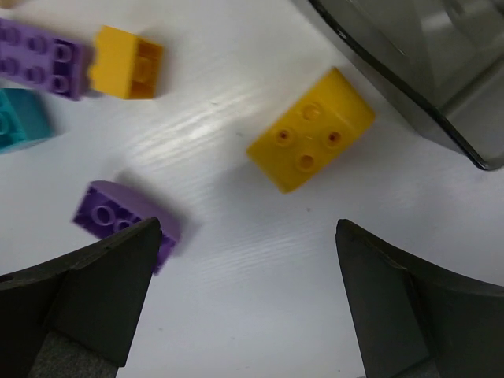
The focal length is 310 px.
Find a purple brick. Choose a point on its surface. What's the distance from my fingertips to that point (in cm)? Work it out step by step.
Where the fingertips would meet: at (246, 226), depth ≈ 14.9 cm
Purple brick: at (39, 59), depth ≈ 16.8 cm
Ahead = object depth - fingertip depth = 16.8 - 14.9 = 1.9 cm
Right of the fingertips ≈ -11.5 cm
Down from the fingertips ≈ -8.9 cm
Straight-line distance = sqrt(ahead^2 + right^2 + down^2) = sqrt(1.9^2 + (-11.5)^2 + (-8.9)^2) = 14.7 cm
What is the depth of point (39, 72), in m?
0.17
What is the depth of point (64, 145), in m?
0.20
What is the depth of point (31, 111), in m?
0.19
